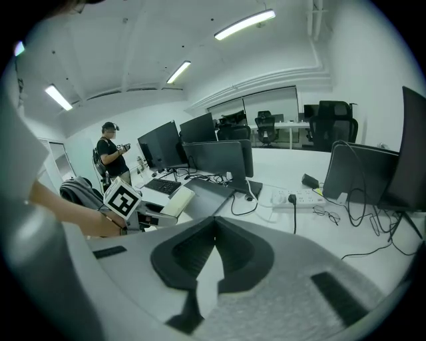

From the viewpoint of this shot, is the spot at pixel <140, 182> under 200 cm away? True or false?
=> true
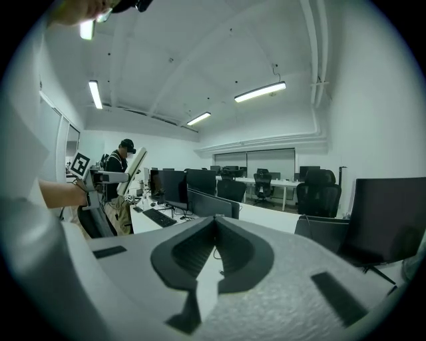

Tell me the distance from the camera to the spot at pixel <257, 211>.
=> 103 cm
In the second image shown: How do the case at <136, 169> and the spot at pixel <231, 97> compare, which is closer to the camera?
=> the case at <136, 169>
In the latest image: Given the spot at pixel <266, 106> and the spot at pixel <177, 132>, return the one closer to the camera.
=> the spot at pixel <266, 106>
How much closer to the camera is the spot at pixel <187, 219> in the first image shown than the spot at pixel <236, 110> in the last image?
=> 302 cm
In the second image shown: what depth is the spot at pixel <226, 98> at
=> 294 cm
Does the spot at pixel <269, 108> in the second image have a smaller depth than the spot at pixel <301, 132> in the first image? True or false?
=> false
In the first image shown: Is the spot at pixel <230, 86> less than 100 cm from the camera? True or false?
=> false
